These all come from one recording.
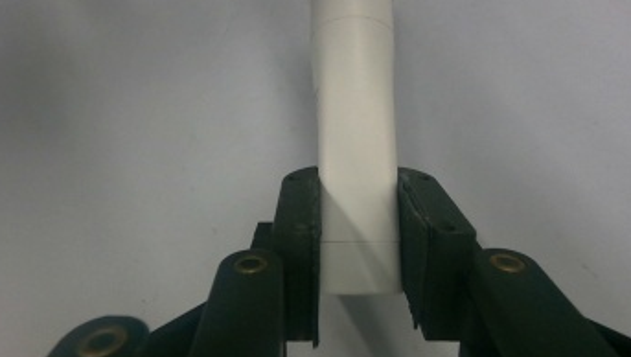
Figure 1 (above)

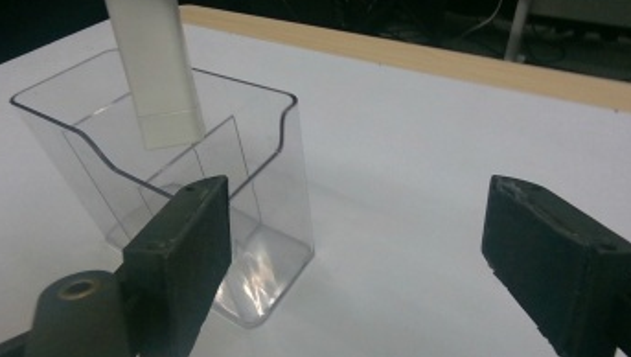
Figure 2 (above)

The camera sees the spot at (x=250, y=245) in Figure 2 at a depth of 0.168 m.
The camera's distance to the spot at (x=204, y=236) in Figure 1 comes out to 0.129 m.
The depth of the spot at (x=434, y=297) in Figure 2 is 0.205 m.
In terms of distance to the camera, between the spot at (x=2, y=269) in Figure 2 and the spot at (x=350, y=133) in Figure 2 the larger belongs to the spot at (x=350, y=133) in Figure 2.
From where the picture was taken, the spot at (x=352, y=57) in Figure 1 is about 0.087 m away.
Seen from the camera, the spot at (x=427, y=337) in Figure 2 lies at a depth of 0.190 m.
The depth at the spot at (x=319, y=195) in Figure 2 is 0.266 m.
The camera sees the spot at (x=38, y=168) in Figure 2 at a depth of 0.315 m.
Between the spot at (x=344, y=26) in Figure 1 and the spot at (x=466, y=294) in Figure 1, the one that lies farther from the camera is the spot at (x=344, y=26) in Figure 1.
